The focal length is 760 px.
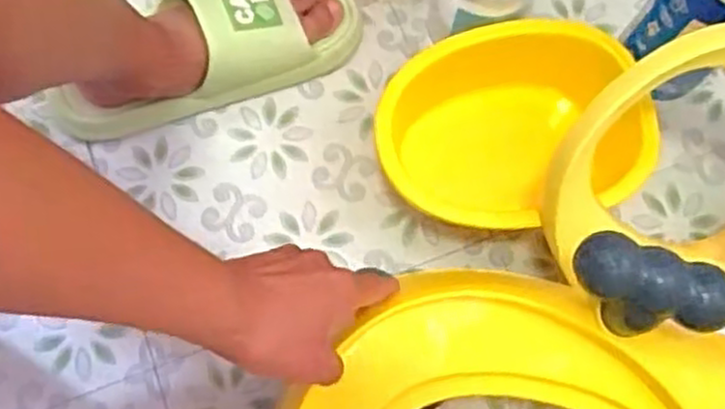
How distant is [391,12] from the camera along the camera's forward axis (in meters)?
0.704

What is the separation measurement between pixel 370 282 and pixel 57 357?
1.022 feet

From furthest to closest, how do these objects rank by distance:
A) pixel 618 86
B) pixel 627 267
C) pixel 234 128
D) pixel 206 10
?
1. pixel 234 128
2. pixel 206 10
3. pixel 618 86
4. pixel 627 267

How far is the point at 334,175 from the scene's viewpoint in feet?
2.178

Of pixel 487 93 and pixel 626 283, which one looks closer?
pixel 626 283

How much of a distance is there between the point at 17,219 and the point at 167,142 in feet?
1.429

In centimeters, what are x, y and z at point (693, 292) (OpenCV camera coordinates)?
(18.1, 4.8, 42.2)

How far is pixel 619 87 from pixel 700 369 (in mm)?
180

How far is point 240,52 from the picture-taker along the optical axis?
617 millimetres

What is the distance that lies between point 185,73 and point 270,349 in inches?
12.07

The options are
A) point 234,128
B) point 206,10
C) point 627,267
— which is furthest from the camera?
point 234,128

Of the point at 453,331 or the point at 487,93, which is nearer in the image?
the point at 453,331

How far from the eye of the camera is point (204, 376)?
627 millimetres

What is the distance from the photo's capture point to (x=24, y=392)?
2.032 feet

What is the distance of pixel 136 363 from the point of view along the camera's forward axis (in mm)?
626

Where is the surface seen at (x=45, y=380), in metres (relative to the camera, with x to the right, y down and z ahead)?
(-0.257, 0.142, 0.620)

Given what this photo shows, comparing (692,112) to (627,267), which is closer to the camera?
(627,267)

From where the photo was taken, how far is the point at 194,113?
0.668 m

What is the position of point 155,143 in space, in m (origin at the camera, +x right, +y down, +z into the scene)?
(-0.183, -0.054, 0.669)

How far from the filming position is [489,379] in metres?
0.488

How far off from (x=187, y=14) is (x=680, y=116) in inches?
17.42

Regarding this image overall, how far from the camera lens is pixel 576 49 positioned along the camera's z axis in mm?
611

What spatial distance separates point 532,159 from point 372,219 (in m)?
0.153
